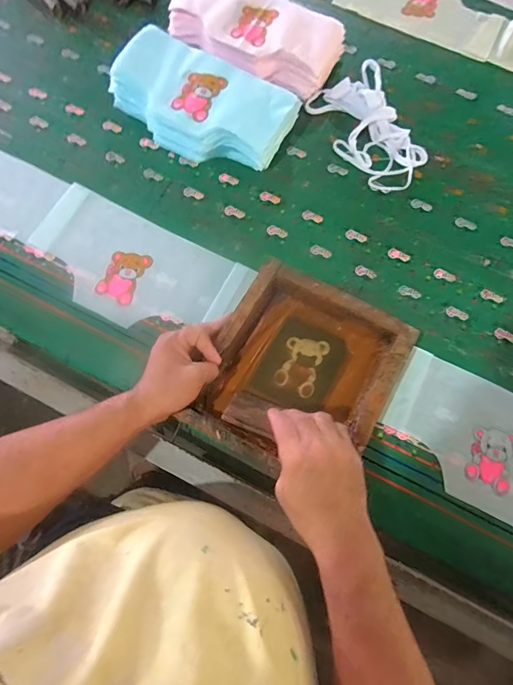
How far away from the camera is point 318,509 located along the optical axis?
37.8 cm

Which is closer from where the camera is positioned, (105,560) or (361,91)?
(105,560)

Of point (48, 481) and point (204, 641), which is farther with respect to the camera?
point (48, 481)

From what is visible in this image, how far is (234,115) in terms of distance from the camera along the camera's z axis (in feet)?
2.006

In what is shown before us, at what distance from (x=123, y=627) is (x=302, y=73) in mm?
796

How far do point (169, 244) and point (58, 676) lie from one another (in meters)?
0.532

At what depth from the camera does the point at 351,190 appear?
2.164 feet

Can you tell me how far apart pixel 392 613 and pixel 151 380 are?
33.6 cm

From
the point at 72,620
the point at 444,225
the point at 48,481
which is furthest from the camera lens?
the point at 444,225

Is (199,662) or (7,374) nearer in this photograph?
(199,662)

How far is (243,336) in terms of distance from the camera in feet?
1.856

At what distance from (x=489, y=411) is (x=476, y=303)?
0.164 metres

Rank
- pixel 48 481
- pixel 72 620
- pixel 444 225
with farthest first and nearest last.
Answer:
pixel 444 225 → pixel 48 481 → pixel 72 620

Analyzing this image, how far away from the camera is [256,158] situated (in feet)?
2.079

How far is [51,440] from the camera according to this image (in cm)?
40.7

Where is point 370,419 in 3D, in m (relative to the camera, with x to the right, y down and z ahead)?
(0.148, 0.100, 0.513)

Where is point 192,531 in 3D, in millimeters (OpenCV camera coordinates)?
(-60, 179, 373)

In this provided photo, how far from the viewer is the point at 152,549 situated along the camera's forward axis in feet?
1.118

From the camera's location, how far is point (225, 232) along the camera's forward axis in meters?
0.638

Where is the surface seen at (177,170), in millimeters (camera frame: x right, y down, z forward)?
(-133, -290, 666)

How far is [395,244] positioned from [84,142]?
0.556 m

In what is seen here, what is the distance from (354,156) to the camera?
2.197 feet

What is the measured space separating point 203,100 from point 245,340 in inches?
15.11
